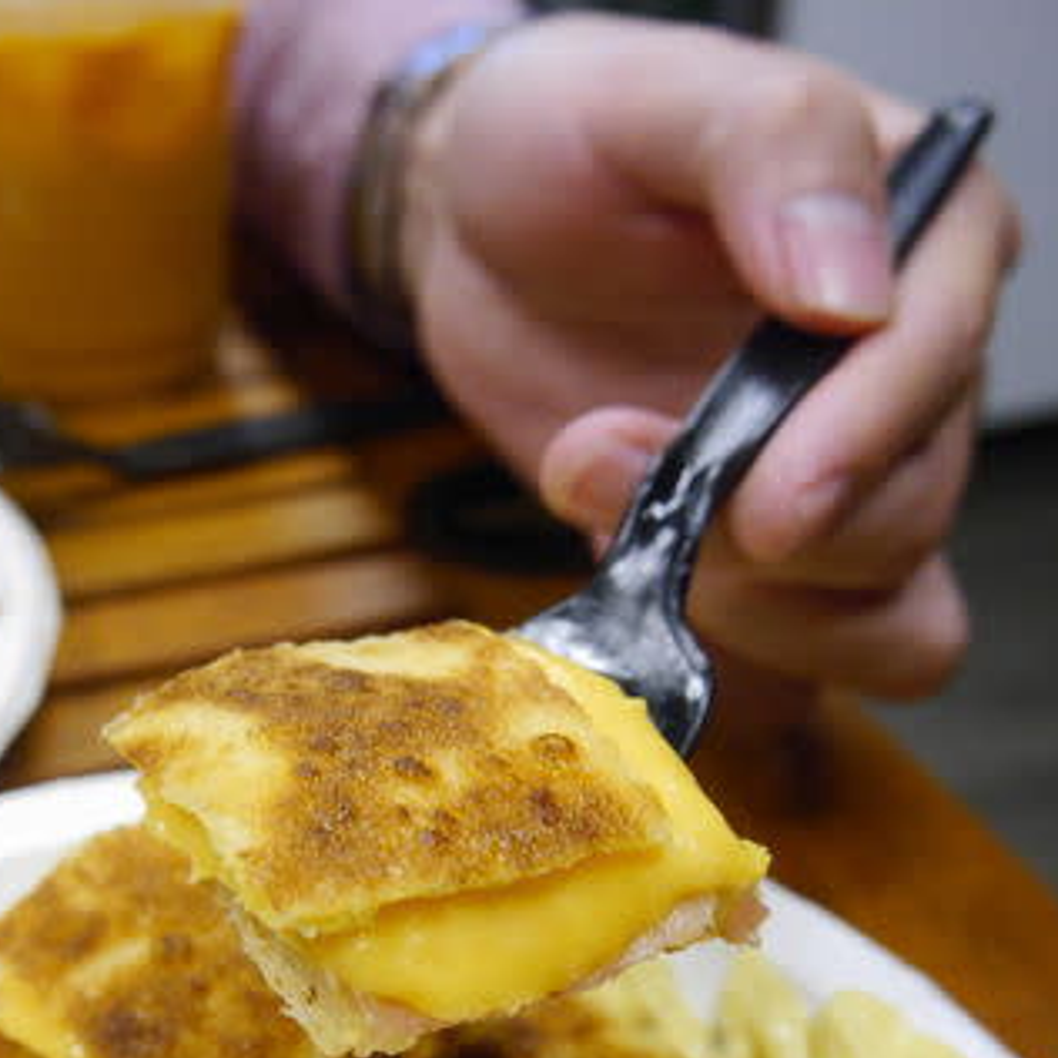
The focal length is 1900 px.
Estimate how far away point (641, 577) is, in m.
0.22
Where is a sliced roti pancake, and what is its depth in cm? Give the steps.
Location: (430, 825)
Edge pixels: (115, 744), (751, 885)
Apparent span = √((751 - 115)² + (885 - 744)²) = 651 px
Actual span ≈ 6.4 cm
Distance from the camera = focal length · actual span / apparent span = 1900 · 6.4 / 651 = 18.7 cm
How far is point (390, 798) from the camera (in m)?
0.18
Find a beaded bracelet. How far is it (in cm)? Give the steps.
Location: (390, 175)
Edge pixels: (359, 323), (440, 31)
Apparent span = √((440 - 359)² + (323 - 31)²) = 303 px
Actual span ≈ 5.8 cm
Distance from the camera = focal length · actual span / apparent span = 1900 · 5.8 / 303 = 36.4 cm
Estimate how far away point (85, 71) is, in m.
0.32
